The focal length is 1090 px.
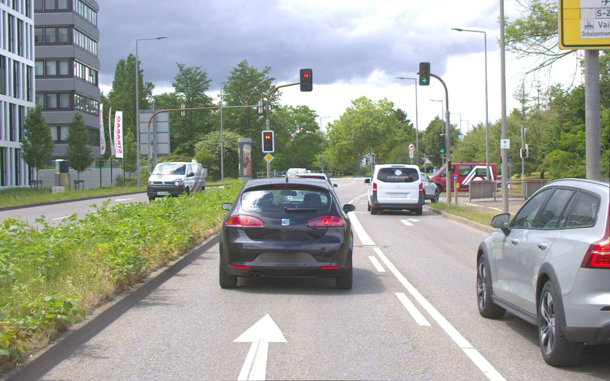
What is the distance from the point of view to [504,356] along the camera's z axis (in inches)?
361

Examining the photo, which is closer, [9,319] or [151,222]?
[9,319]

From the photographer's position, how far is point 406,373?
8.44 m

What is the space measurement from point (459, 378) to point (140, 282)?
570cm

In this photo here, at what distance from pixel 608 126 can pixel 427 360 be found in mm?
32473

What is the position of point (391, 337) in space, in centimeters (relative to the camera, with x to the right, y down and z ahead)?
(83, 141, 1025)

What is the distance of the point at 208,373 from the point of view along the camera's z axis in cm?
828

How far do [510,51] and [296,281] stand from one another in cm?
2245

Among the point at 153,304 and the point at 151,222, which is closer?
the point at 153,304

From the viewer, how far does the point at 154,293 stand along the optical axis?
524 inches

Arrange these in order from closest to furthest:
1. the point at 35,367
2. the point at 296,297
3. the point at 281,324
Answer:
the point at 35,367
the point at 281,324
the point at 296,297

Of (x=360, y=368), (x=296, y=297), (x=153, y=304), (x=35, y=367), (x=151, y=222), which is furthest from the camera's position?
(x=151, y=222)

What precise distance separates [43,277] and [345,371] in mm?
3614

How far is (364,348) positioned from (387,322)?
174 cm

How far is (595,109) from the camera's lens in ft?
146

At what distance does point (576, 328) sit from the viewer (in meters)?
7.91

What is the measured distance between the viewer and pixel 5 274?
9.86 metres

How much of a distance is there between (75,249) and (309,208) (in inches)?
117

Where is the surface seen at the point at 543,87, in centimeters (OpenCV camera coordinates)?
(859, -350, 3880)

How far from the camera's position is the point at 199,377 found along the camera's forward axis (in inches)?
319

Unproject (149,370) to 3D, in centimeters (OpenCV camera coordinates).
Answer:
(-119, 142, 848)

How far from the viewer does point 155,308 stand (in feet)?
39.6
